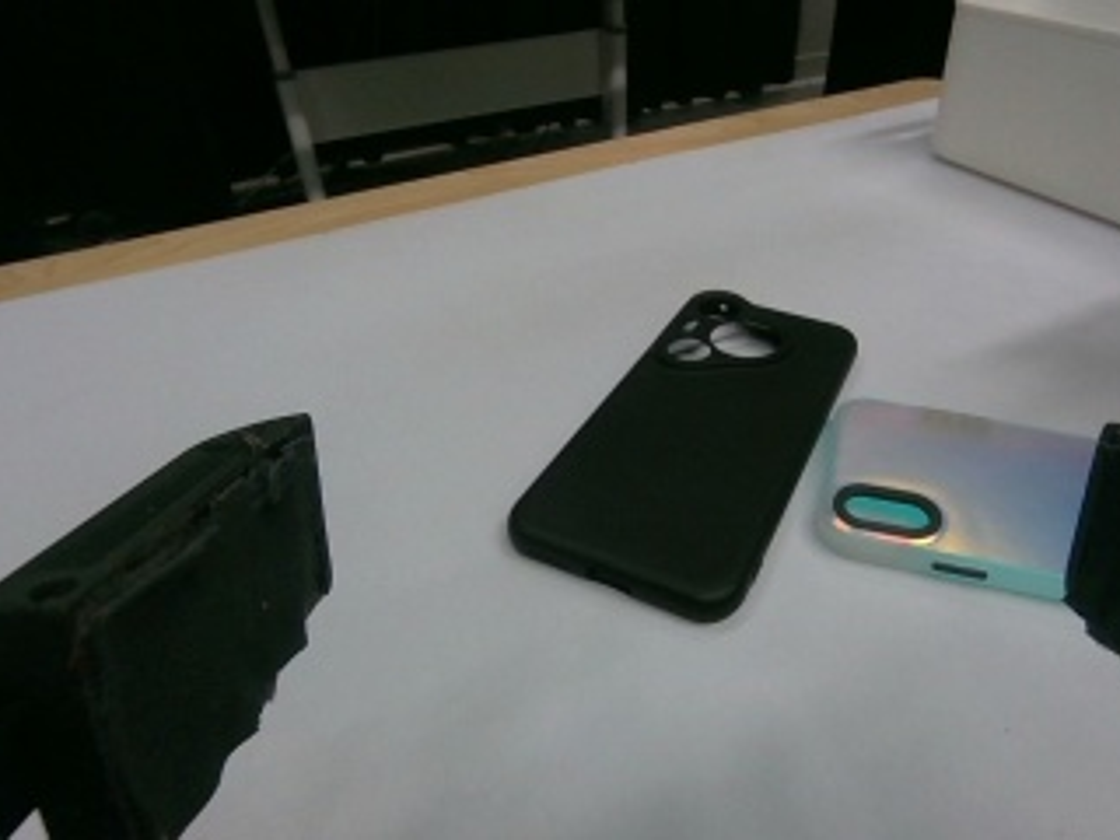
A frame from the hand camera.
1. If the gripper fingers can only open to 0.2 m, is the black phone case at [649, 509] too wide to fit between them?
No.
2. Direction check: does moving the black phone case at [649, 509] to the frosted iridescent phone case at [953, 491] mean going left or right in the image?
Right.
